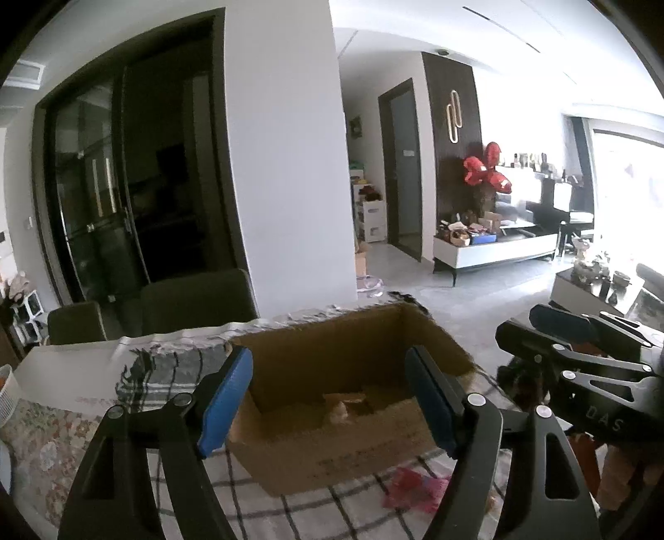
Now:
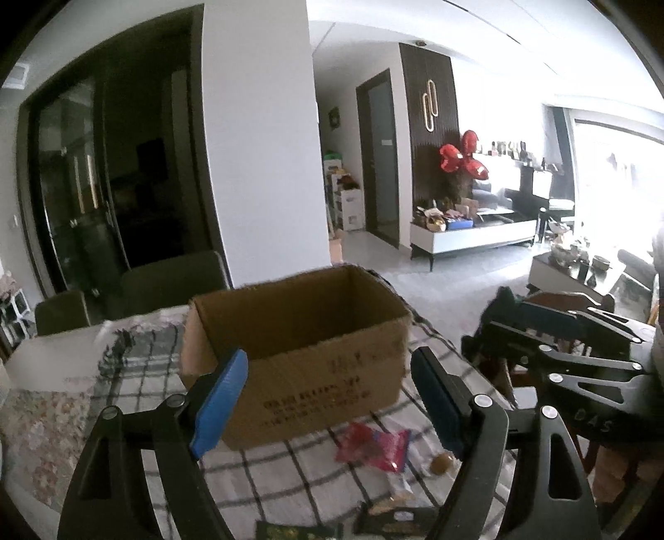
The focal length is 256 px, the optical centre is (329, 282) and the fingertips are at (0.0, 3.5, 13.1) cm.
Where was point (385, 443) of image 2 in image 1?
[434, 489]
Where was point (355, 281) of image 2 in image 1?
[408, 322]
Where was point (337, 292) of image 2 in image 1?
[387, 333]
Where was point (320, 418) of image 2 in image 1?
[369, 467]
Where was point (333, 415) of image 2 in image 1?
[383, 462]
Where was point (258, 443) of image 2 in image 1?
[301, 489]
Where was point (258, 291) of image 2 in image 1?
[304, 332]
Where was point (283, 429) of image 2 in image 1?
[329, 477]
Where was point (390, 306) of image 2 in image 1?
[447, 351]
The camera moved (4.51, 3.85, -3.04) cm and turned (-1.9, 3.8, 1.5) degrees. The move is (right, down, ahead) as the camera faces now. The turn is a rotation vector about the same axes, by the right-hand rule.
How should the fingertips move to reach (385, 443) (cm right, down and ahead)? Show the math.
Same point in image 1: (434, 489)
Lens distortion: too large to triangulate
Depth ≈ 23.8 cm
Right of the camera ≈ 6.2 cm
Down from the camera ≈ 17.8 cm
From the fingertips = (right, down, depth) - fingertips = (6.2, 17.8, 23.8) - (0.0, 3.5, 13.1) = (6.2, 14.3, 10.7) cm
If I closed now, would that point be between the fingertips? no
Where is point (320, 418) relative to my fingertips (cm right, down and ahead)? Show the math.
Same point in image 1: (369, 467)
Lens distortion: too large to triangulate
Depth ≈ 26.7 cm
Right of the camera ≈ -1.0 cm
Down from the camera ≈ 15.7 cm
From the fingertips = (right, down, depth) - fingertips = (-1.0, 15.7, 26.7) - (0.0, 3.5, 13.1) = (-1.0, 12.2, 13.6) cm
If I closed now, would that point be between the fingertips? no
